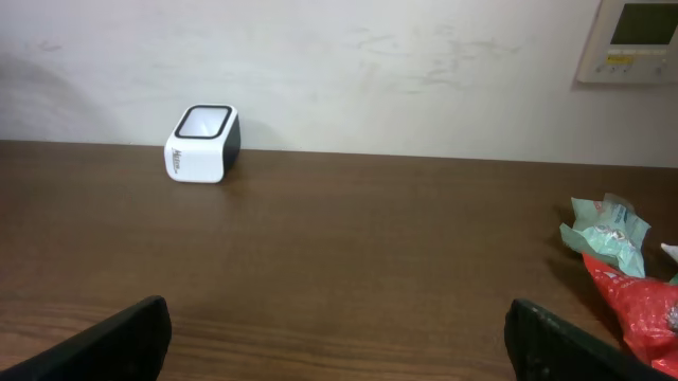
### Please report the distance between the lens and pixel <445, 355>.
(A) 55 cm (B) 14 cm (C) 28 cm
C

### Quick one: depth of pixel <102, 251>?
(A) 103 cm (B) 170 cm (C) 38 cm (D) 63 cm
C

### What distance is there between pixel <416, 222> and pixel <351, 101>?
(A) 26 cm (B) 48 cm
A

### Less than 70 cm between the lens and pixel <467, 302>?
(A) Yes (B) No
A

